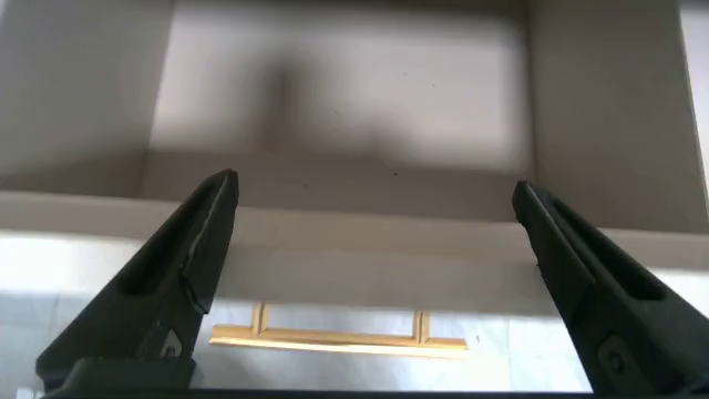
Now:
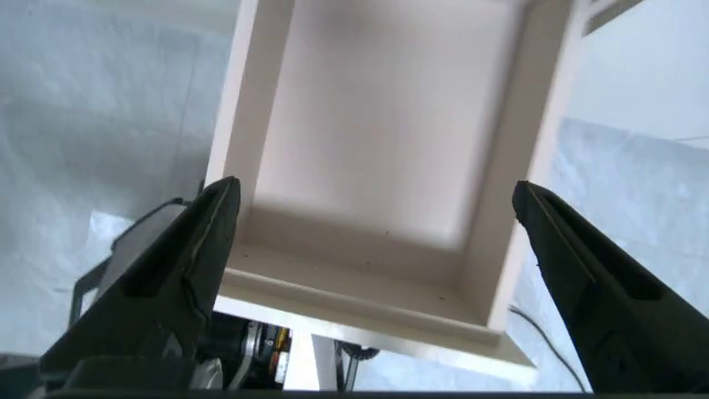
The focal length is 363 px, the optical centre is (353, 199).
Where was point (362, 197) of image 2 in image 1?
out of view
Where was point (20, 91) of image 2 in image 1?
out of view
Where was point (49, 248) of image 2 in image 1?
out of view
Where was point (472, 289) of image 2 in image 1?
out of view
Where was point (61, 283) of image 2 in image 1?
out of view
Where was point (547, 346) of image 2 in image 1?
out of view
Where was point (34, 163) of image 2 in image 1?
out of view
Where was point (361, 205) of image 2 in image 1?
out of view
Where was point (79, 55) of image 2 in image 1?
out of view
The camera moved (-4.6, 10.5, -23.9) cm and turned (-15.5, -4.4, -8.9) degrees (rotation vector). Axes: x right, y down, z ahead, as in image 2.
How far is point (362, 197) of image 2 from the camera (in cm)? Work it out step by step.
In image 1: out of view, so can't triangulate
Depth by eye ≈ 52.9 cm
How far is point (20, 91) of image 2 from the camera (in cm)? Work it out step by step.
In image 1: out of view, so can't triangulate
Depth by eye ≈ 91.4 cm
